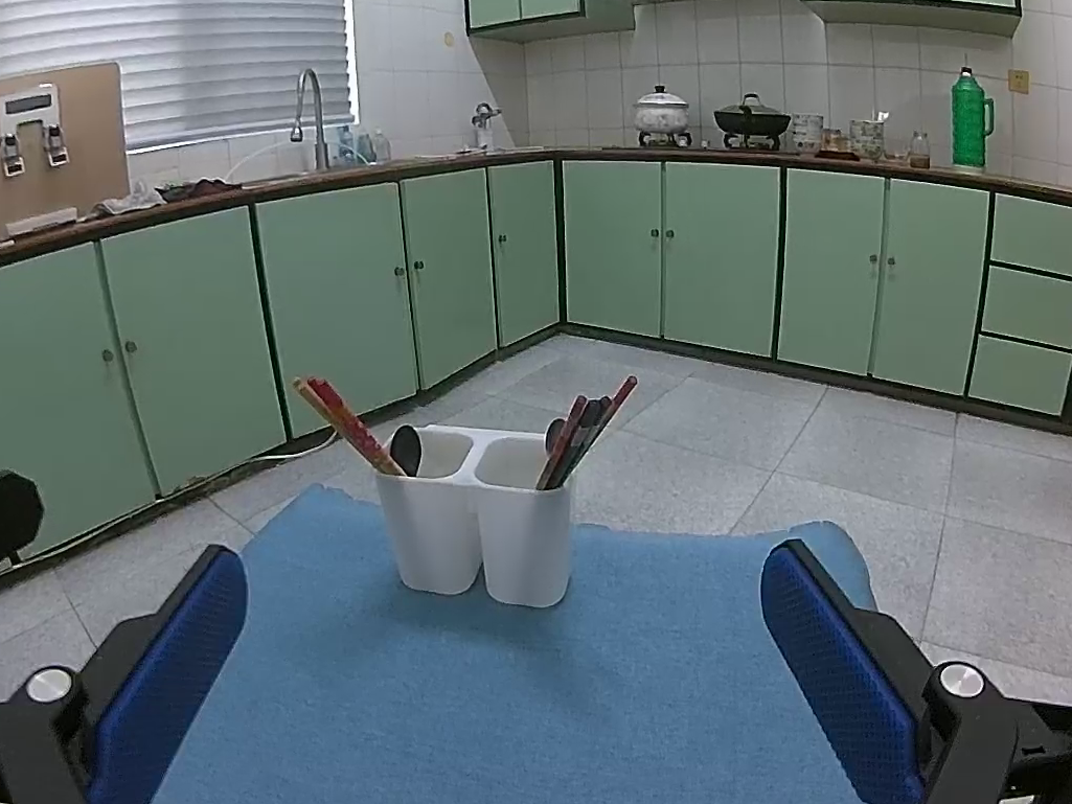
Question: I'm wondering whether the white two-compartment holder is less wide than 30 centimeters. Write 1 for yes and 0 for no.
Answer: 1

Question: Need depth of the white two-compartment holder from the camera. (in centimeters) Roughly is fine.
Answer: 46

